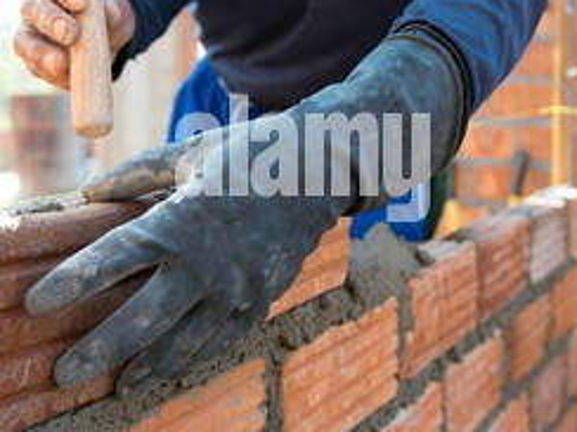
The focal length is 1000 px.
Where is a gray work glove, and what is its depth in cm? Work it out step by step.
Location: (244, 216)
Opposite edges: (55, 371), (452, 60)
Span in pixels = √((452 - 55)² + (371 - 60)²) = 504 px
Actual span ≈ 28.9 cm
Distance from the camera = focal length × actual span / span in pixels = 1000 × 28.9 / 504 = 57.3 cm
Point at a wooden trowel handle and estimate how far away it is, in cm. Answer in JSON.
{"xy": [91, 69], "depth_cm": 67.1}
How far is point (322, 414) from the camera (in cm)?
76.0
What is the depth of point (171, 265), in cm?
54.4
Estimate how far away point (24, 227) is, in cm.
53.8
